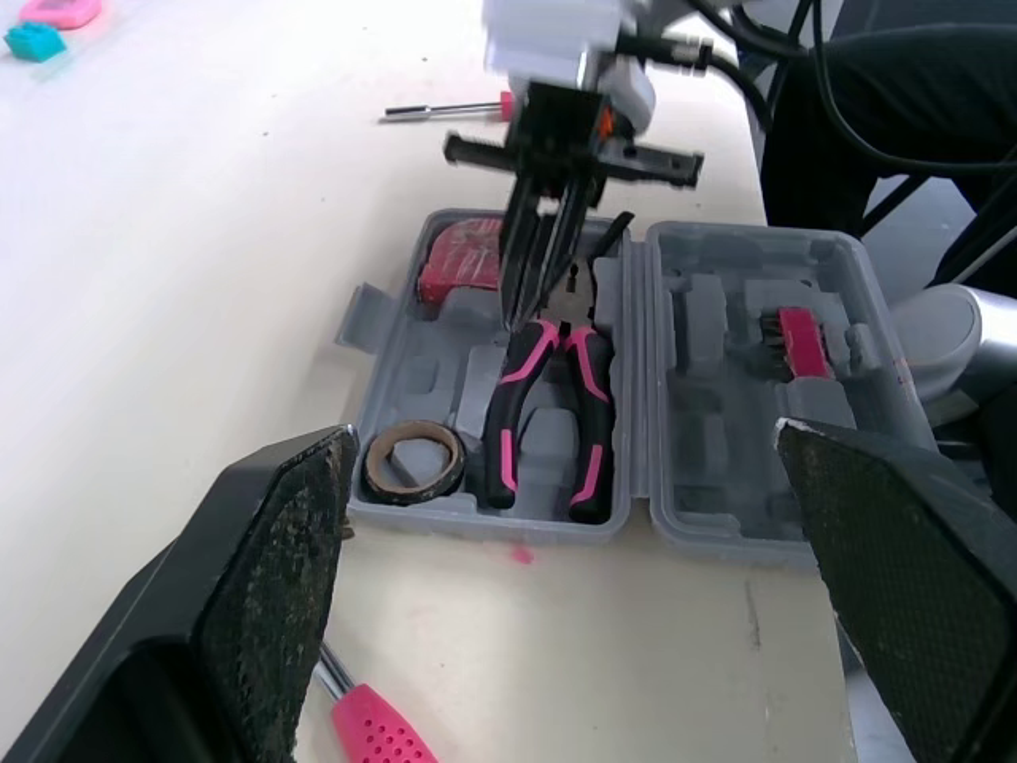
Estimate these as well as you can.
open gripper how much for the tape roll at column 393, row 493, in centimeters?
Something like 4.1 centimeters.
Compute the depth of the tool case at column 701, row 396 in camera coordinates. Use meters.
0.288 meters, roughly.
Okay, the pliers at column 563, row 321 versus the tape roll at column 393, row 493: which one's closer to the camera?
Pretty sure it's the tape roll.
